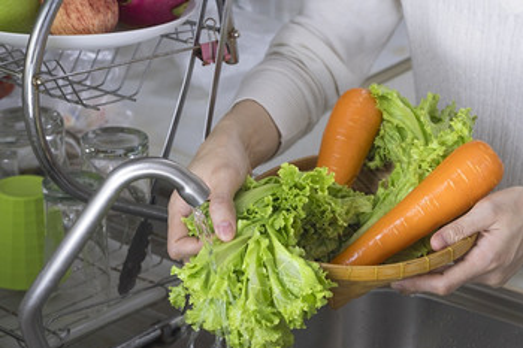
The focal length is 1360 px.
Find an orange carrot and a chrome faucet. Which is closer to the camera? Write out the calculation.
Orange carrot: at (429, 205), depth ≈ 129.3 cm
Chrome faucet: at (75, 247), depth ≈ 116.1 cm
Depths: 116.1 < 129.3
Closer: chrome faucet
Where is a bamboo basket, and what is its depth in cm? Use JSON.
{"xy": [380, 272], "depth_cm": 120.1}
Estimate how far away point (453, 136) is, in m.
1.354
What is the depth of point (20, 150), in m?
1.562
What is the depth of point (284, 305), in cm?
117.4
